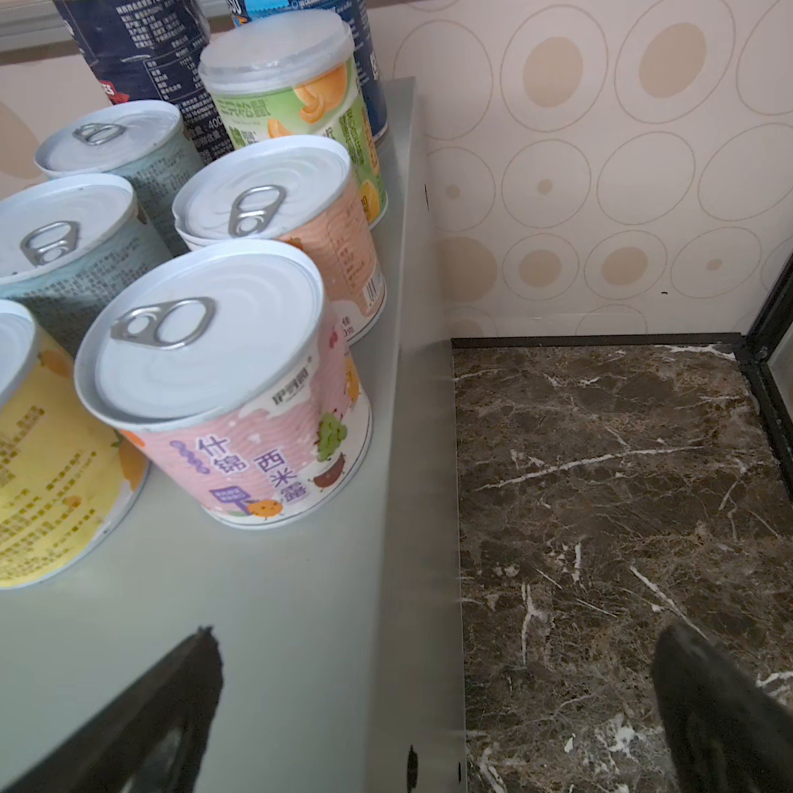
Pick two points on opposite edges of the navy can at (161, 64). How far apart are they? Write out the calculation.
True size ≈ 7.0 cm
Edges: (107, 95), (208, 39)
Apparent size = √((208 − 107)² + (95 − 39)²) = 115 px
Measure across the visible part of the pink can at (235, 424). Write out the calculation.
True size ≈ 9.3 cm
Edges: (169, 261), (277, 524)
Apparent size = √((277 − 169)² + (524 − 261)²) = 284 px
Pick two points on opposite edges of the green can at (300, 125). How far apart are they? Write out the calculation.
True size ≈ 6.8 cm
Edges: (231, 140), (367, 111)
Apparent size = √((367 − 231)² + (140 − 111)²) = 139 px
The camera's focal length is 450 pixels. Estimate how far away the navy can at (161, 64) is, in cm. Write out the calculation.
Distance = focal length × true size / apparent size = 450 × 7.0 / 115 = 27.4 cm
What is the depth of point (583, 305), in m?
0.656
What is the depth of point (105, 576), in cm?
15.8
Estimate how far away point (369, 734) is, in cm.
12.2
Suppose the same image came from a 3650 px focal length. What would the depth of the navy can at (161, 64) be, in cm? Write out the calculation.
Distance = focal length × true size / apparent size = 3650 × 7.0 / 115 = 222.2 cm
